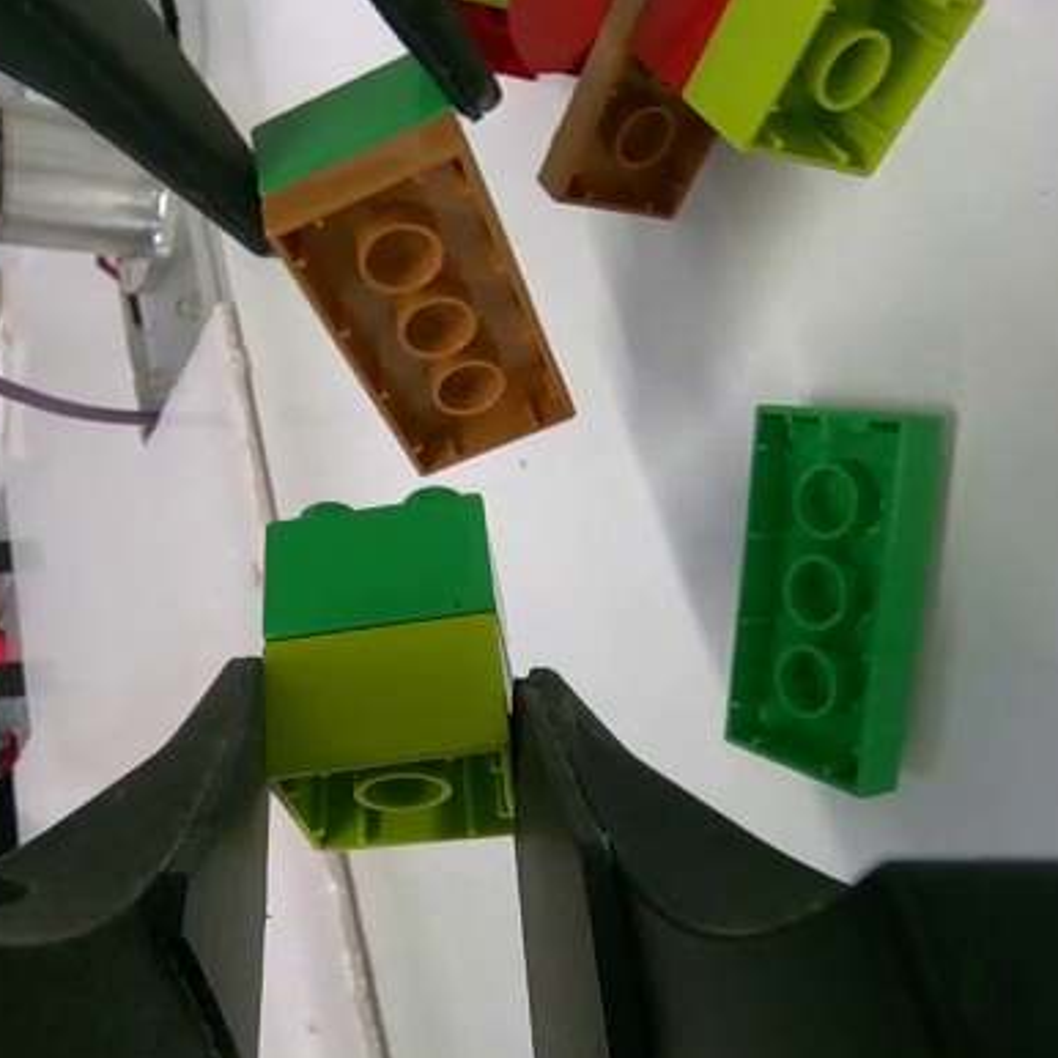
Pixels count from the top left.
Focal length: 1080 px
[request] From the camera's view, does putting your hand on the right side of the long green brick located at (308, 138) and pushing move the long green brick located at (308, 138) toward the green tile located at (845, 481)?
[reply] No
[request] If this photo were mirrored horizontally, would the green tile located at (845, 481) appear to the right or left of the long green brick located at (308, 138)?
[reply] Left
